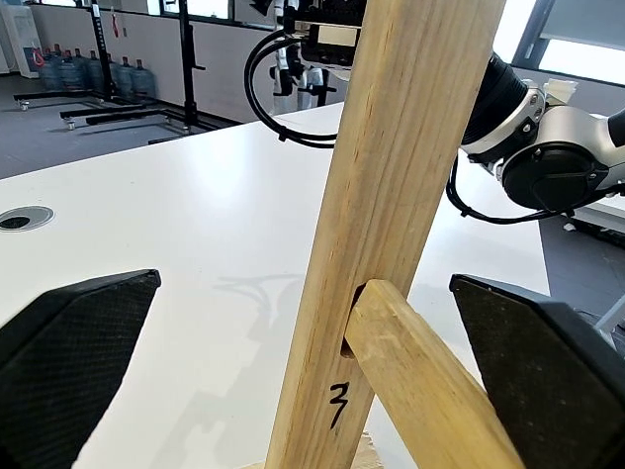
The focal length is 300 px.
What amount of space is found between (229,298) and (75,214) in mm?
238

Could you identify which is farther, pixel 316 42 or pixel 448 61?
pixel 316 42

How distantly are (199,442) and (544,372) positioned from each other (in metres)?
0.205

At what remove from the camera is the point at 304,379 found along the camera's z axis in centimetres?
11.5

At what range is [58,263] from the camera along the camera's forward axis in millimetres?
300

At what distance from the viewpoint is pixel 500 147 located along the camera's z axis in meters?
0.273

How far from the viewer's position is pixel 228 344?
256mm

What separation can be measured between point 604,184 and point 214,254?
38.3 cm

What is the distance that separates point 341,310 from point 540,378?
6.1cm

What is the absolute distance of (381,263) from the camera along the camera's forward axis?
0.107 m

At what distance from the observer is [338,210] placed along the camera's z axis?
4.00 inches

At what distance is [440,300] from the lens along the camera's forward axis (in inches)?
13.10

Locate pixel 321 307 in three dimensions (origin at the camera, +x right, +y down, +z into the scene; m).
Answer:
(0.003, 0.027, 0.107)

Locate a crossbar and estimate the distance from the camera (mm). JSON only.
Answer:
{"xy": [422, 391], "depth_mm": 82}

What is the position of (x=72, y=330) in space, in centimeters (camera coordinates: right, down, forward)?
(-5.0, 2.0, 6.1)

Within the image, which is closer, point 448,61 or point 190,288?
point 448,61

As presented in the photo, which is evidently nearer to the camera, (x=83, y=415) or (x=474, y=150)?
(x=83, y=415)

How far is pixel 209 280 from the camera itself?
12.43 inches
